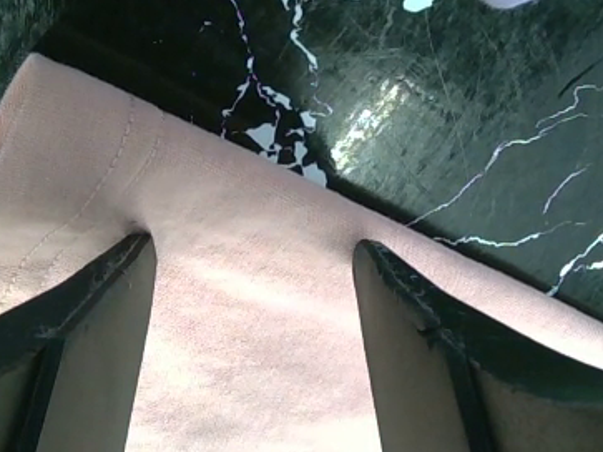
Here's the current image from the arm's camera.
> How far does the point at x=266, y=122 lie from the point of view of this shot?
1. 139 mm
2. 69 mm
1. 139 mm
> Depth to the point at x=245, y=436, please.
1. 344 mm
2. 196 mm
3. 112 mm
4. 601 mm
2. 196 mm
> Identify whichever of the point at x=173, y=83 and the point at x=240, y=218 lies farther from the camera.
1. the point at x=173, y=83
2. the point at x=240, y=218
2. the point at x=240, y=218
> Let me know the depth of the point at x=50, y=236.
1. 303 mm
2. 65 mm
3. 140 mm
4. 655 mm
3. 140 mm
